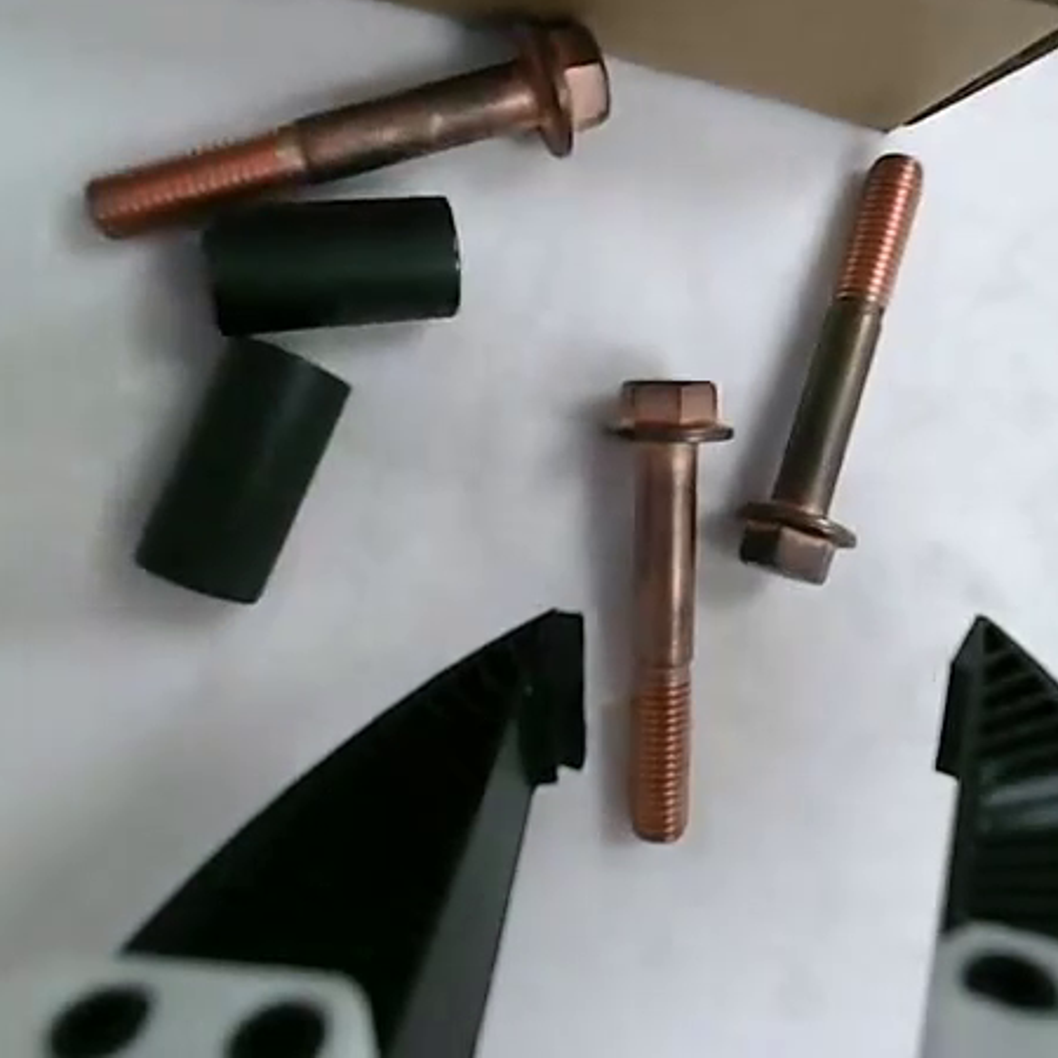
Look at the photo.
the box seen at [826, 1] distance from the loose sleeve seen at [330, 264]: 81 millimetres.
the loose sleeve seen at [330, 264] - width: 18 millimetres.
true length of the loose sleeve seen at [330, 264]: 35 millimetres.
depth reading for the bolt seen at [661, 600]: 176 millimetres.
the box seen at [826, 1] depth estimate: 154 millimetres.
